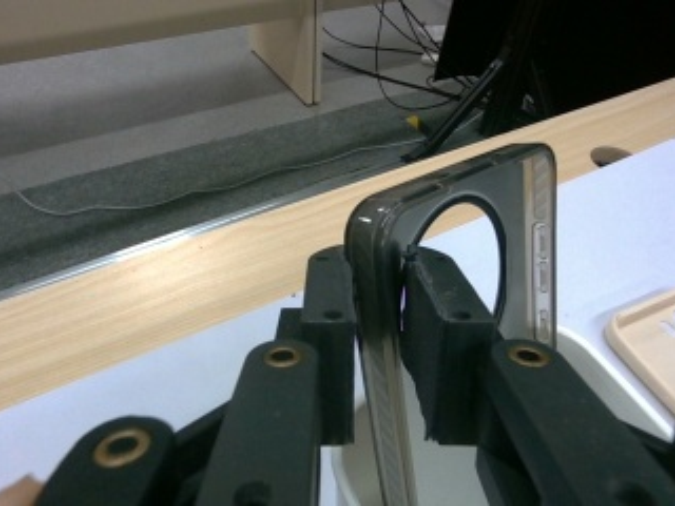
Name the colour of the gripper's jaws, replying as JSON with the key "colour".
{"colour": "black"}

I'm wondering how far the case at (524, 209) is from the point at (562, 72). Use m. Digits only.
1.42

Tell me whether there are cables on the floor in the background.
Yes, there are cables on the floor in the background.

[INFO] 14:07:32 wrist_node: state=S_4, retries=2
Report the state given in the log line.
The state in the log line is S_4.

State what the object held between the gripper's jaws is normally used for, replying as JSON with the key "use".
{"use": "protecting a phone"}

